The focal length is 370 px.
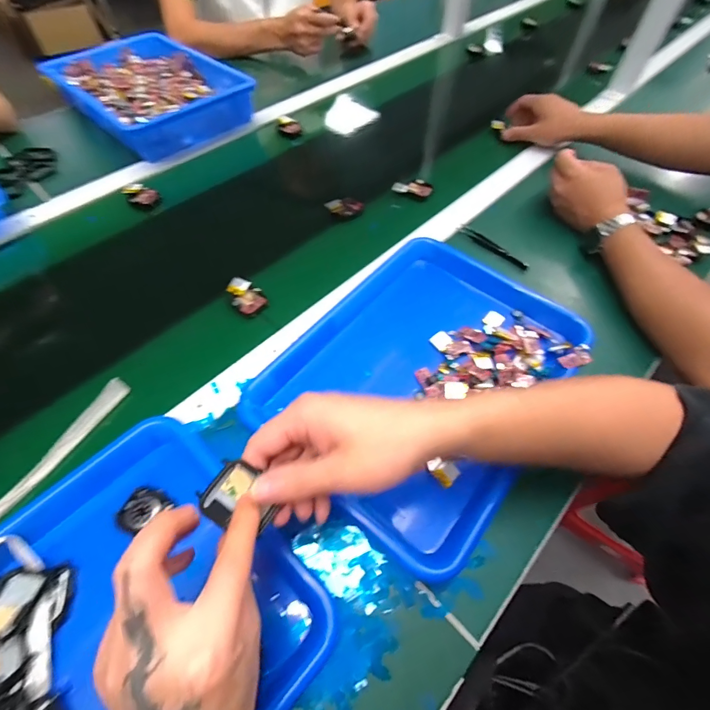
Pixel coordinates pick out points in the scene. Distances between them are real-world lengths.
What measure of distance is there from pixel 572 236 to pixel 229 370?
0.50m

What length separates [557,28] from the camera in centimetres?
148.4

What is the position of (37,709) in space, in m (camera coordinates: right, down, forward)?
(-0.214, 0.239, 0.251)

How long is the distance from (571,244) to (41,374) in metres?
1.02

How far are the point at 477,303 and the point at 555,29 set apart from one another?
5.721ft

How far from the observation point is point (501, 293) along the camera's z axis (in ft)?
1.50

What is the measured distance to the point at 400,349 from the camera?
0.43 metres

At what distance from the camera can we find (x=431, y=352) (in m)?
0.42

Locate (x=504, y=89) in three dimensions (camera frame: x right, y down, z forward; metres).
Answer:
(0.720, -1.280, 1.789)

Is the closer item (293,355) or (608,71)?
(293,355)

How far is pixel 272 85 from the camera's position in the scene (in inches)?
31.66

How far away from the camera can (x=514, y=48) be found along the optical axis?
63.93 inches

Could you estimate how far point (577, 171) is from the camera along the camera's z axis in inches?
19.62

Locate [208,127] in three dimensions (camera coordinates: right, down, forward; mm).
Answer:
(-250, -389, 634)

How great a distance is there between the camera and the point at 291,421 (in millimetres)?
236

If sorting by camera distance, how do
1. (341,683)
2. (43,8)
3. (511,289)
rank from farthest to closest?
(43,8)
(511,289)
(341,683)

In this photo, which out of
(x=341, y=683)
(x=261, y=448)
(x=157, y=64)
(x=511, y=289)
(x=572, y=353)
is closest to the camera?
(x=261, y=448)

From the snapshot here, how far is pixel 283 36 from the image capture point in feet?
2.63

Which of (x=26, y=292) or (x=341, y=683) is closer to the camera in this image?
(x=341, y=683)

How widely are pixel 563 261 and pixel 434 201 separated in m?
0.21

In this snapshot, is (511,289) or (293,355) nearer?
(293,355)

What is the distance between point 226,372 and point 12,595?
23.8cm

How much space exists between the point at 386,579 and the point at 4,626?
0.919 ft
